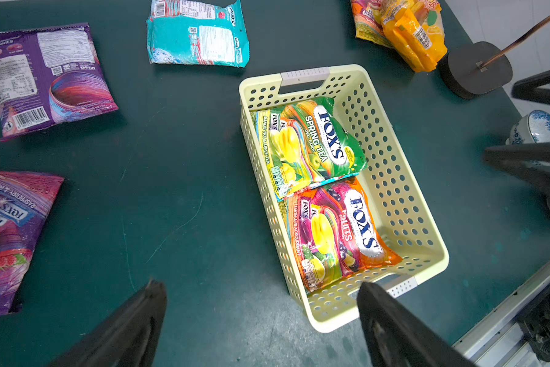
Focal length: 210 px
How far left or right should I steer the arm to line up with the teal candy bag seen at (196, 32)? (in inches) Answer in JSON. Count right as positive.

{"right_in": -4.3}

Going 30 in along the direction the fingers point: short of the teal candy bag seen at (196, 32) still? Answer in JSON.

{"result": false}

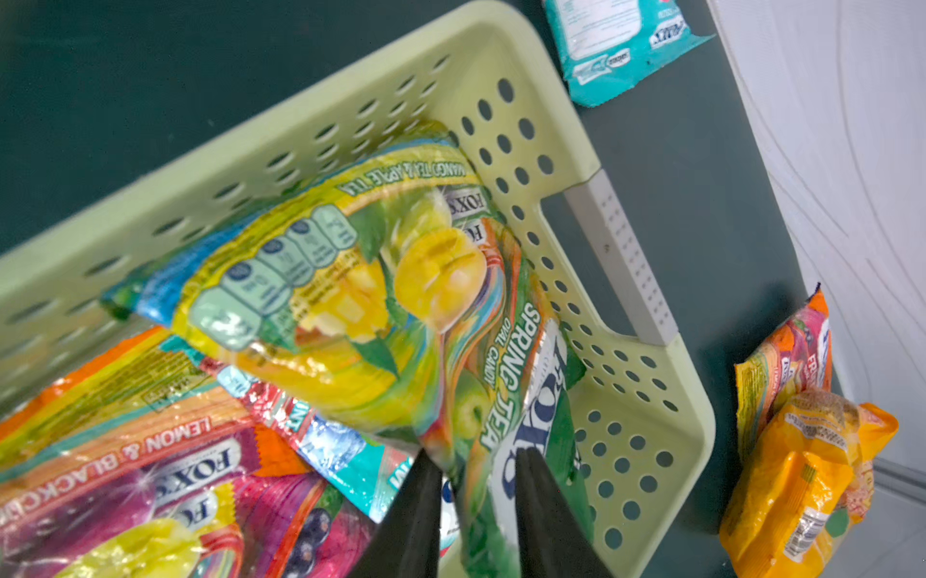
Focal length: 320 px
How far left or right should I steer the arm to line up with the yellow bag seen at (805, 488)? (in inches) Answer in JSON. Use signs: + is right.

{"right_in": 10.3}

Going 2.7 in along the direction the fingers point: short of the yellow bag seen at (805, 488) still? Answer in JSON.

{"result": true}

